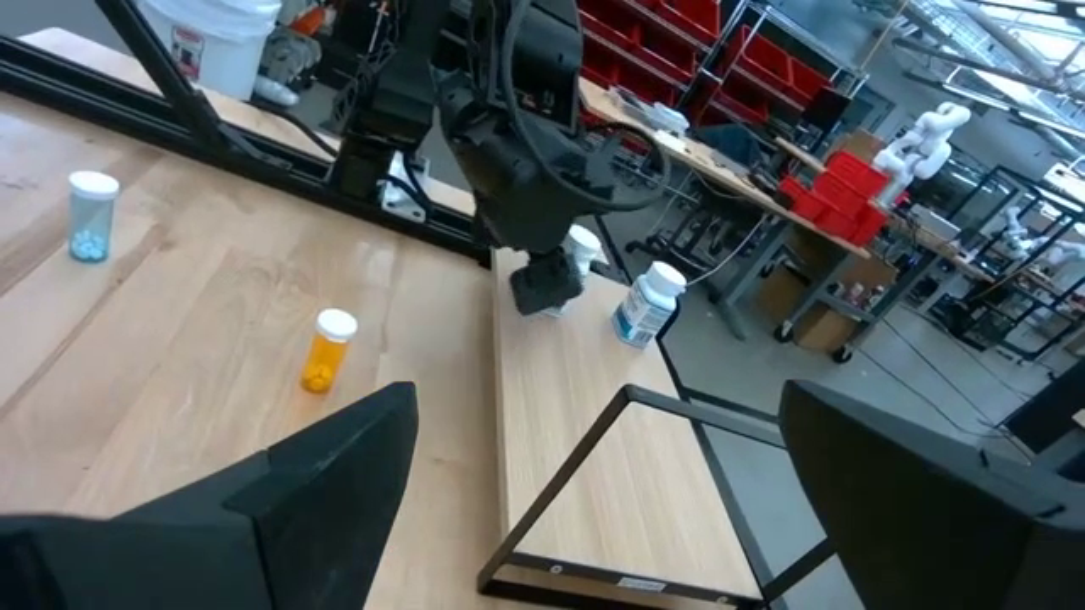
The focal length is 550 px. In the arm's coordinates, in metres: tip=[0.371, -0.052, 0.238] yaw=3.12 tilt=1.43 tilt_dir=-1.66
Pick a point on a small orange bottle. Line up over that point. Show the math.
Small orange bottle: at (336, 324)
Going straight down, the gripper lands: below the picture
Error right in the picture ~ -0.082 m
Error up in the picture ~ 0.230 m
Picture right, in the arm's axes = (cos(yaw), sin(yaw)) = (cos(3.12), sin(3.12)) = (-1.000, 0.022)
Picture up, in the arm's axes = (-sin(yaw), cos(yaw)) = (-0.022, -1.000)
Move = error right * picture right + error up * picture up = -0.082 * (-1.000, 0.022) + 0.230 * (-0.022, -1.000) = (0.077, -0.232) m
Target = tip + move = (0.371, -0.052) + (0.077, -0.232) = (0.448, -0.284) m
Distance to move = sqrt(0.077**2 + (-0.232)**2) = 0.244 m
Already lined up (within 0.02 m)? 0.244 >= 0.02, so no
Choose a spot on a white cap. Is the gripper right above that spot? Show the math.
White cap: at (95, 187)
Going straight down, the gripper lands: below the picture
Error right in the picture ~ -0.263 m
Error up in the picture ~ 0.269 m
Picture right, in the arm's axes = (cos(yaw), sin(yaw)) = (cos(3.12), sin(3.12)) = (-1.000, 0.022)
Picture up, in the arm's axes = (-sin(yaw), cos(yaw)) = (-0.022, -1.000)
Move = error right * picture right + error up * picture up = -0.263 * (-1.000, 0.022) + 0.269 * (-0.022, -1.000) = (0.257, -0.275) m
Target = tip + move = (0.371, -0.052) + (0.257, -0.275) = (0.628, -0.327) m
Distance to move = sqrt(0.257**2 + (-0.275)**2) = 0.376 m
Lined up (within 0.02 m)? 0.376 >= 0.02, so no
